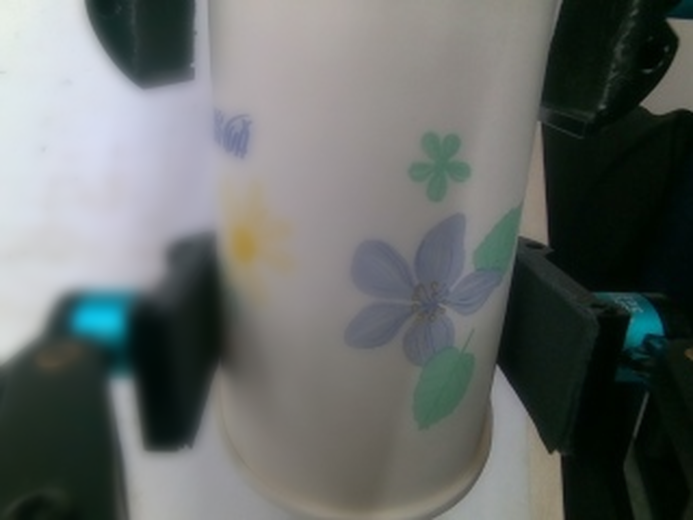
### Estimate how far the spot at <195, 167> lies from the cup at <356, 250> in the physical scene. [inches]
5.9 inches

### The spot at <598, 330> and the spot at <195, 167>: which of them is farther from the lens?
The spot at <195, 167>

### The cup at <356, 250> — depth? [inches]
2.5 inches

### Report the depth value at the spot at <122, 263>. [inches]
7.2 inches

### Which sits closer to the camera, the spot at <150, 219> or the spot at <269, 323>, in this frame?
The spot at <269, 323>

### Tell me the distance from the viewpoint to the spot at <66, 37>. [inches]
8.0 inches

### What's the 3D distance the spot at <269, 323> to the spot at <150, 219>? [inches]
5.4 inches

